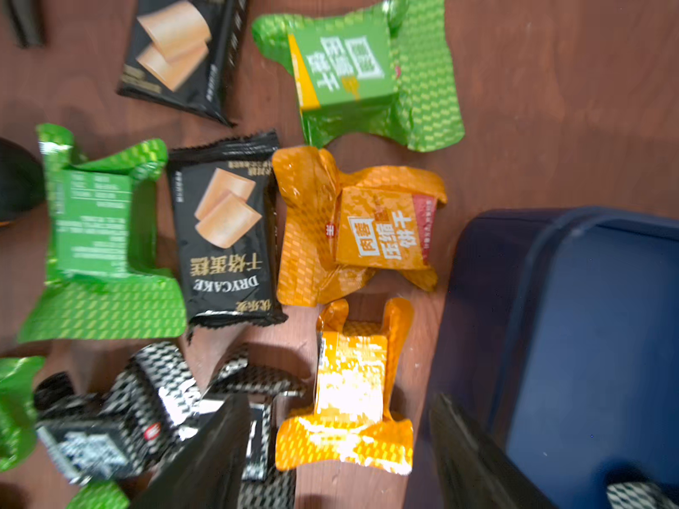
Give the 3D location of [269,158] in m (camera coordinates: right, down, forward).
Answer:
(-0.033, -0.042, 0.134)

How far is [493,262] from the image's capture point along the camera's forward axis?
113 millimetres

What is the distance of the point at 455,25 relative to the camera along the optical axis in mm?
137

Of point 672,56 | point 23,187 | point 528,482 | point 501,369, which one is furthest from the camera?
point 672,56

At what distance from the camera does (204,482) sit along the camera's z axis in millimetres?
63

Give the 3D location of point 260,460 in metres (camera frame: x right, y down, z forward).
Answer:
(-0.037, 0.092, 0.138)

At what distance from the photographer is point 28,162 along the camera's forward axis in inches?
4.90

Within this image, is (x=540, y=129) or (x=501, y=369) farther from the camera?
(x=540, y=129)

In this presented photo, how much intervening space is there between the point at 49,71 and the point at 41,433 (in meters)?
0.155

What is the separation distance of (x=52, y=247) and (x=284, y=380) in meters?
0.119

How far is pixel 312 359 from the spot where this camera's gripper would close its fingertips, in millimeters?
59

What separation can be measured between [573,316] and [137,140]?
241 millimetres

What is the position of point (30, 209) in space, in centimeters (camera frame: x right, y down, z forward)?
(-13.6, -1.8, 12.8)

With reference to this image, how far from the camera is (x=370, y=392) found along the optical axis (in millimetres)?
130

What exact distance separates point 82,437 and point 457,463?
160 millimetres

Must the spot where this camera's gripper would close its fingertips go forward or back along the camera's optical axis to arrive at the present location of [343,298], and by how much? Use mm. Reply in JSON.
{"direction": "forward", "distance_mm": 53}

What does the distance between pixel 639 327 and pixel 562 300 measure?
0.048 meters

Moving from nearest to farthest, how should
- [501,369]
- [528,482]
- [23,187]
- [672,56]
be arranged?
[528,482], [501,369], [23,187], [672,56]

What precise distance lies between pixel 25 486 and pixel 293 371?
15.4 cm

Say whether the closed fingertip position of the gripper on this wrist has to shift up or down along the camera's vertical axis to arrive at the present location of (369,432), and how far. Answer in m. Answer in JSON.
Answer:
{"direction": "down", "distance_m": 0.026}

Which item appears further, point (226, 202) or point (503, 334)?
point (226, 202)

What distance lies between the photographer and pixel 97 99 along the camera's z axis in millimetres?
136

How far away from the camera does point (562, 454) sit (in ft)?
0.533

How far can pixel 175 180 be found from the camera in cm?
13.4

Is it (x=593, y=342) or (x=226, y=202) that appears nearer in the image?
(x=226, y=202)

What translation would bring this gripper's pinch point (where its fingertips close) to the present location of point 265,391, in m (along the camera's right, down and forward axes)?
(-0.038, 0.012, 0.042)

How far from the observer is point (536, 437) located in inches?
6.32
